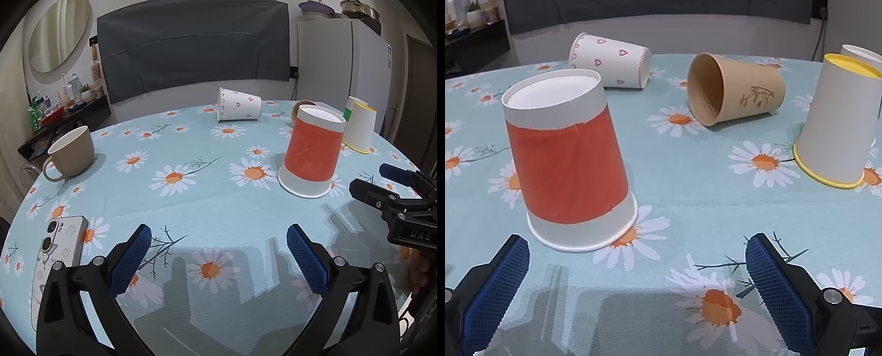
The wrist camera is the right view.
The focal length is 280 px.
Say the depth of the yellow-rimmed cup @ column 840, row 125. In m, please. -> 0.179 m or so.
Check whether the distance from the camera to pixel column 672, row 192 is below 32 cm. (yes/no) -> yes
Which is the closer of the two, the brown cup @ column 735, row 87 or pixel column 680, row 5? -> That's the brown cup @ column 735, row 87.
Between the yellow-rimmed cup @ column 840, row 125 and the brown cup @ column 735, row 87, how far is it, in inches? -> It comes to 3.8 in.
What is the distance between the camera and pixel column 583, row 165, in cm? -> Maybe 13.4 cm.
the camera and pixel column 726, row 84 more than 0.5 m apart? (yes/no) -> no
